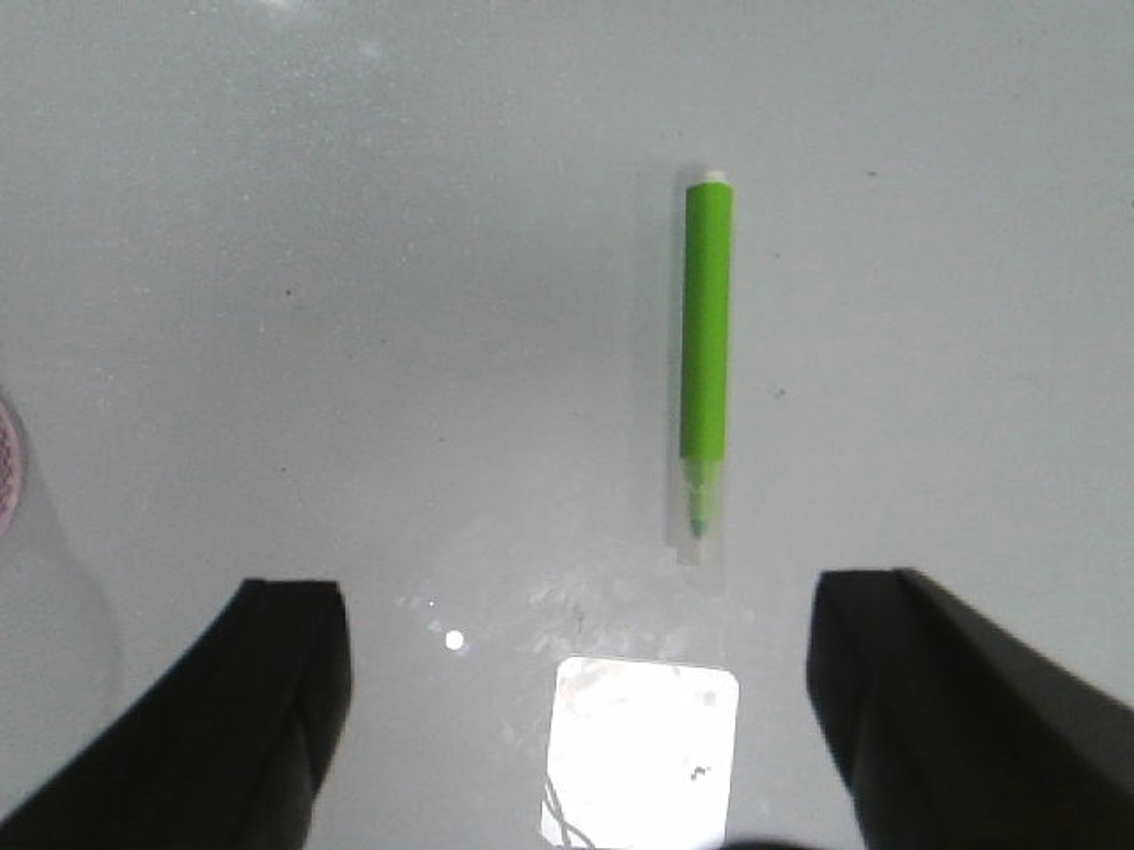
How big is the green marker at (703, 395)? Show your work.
Physical span ≈ 12.3 cm
Opposite edges: (699, 539), (710, 174)
Span in pixels = sqrt((710 - 699)^2 + (539 - 174)^2) = 365 px
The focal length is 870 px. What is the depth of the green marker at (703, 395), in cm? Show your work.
Depth = focal length * physical span / span in pixels = 870 * 12.3 / 365 = 29.3 cm
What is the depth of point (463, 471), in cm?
29.5
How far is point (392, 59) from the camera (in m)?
0.30
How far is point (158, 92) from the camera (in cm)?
29.2
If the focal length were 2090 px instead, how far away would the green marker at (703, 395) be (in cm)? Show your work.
Depth = focal length * physical span / span in pixels = 2090 * 12.3 / 365 = 70.4 cm
